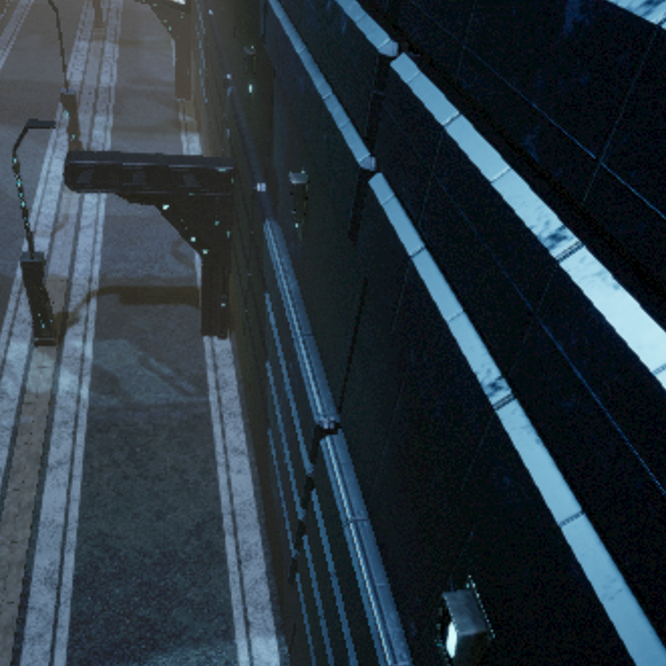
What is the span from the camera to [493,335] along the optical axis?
11.1ft

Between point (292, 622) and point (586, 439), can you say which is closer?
point (586, 439)

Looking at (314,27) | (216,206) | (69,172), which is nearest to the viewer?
(314,27)

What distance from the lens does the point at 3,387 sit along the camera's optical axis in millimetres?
15187

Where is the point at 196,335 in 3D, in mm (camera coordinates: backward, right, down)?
(-17668, -3719, 102)

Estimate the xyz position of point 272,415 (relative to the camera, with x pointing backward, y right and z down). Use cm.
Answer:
(-1062, -99, 139)

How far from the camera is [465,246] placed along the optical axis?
146 inches

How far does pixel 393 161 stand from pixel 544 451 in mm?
2595

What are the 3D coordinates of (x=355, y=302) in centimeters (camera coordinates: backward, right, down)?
(-660, 23, -29)

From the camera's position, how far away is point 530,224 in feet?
10.0

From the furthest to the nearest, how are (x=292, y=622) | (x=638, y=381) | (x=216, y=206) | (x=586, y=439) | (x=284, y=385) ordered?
(x=216, y=206) → (x=292, y=622) → (x=284, y=385) → (x=586, y=439) → (x=638, y=381)

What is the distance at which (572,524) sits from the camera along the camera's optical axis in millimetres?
2802

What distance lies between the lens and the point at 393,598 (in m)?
5.80

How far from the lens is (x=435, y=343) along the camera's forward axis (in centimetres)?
413

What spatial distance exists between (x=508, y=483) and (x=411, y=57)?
315cm

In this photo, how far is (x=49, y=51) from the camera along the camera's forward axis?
33704mm

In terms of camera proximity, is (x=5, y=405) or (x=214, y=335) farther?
(x=214, y=335)

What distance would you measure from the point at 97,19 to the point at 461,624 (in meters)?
41.1

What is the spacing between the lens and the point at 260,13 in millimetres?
10617

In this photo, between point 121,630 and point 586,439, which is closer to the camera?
point 586,439

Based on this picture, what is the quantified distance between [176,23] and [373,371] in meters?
27.8

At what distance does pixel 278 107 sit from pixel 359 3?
15.6 ft

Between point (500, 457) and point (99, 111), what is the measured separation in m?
29.4
